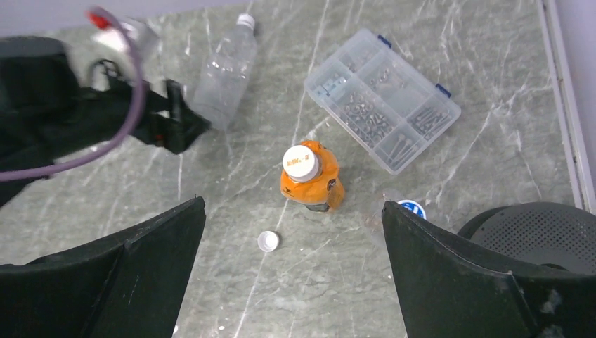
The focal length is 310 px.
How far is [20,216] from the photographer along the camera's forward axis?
56.5 centimetres

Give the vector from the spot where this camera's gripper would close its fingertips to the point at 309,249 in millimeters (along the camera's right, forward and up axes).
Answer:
(15, 318, -107)

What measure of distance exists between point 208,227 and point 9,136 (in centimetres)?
27.9

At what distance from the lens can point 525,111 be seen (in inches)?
17.88

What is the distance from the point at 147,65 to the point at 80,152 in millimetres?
203

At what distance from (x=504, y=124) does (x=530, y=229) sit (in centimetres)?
17.0

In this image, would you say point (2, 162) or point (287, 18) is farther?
point (287, 18)

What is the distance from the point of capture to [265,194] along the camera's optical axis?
0.50 m

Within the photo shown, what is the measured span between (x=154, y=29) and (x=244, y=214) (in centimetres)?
41.4

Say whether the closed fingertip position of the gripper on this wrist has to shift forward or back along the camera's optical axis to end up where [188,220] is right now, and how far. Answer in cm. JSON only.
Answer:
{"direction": "back", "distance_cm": 2.0}

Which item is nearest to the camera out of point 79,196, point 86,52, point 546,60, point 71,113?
point 71,113

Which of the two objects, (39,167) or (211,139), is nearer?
(39,167)

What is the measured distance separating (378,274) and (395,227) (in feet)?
1.16

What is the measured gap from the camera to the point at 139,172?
542mm

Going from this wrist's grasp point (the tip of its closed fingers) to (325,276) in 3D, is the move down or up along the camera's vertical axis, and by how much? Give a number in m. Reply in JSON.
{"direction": "down", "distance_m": 0.144}

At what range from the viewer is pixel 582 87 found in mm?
455

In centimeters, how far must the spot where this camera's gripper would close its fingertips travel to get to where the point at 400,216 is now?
5.3

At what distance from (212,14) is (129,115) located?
313 millimetres

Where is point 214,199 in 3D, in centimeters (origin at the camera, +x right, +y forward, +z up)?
(-14.8, 50.8, -5.3)

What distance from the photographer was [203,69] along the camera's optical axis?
1.841 ft

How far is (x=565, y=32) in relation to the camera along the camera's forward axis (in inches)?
18.73

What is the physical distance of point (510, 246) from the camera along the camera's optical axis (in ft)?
1.19

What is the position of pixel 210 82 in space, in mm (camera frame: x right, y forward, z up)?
(-169, 553, 154)

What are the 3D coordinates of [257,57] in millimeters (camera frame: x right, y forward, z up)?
(-83, 547, 198)

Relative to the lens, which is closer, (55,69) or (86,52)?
(55,69)

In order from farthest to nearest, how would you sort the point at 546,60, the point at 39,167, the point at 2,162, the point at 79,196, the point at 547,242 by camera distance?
the point at 79,196 → the point at 546,60 → the point at 547,242 → the point at 39,167 → the point at 2,162

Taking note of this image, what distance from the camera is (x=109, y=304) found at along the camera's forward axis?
3.07 inches
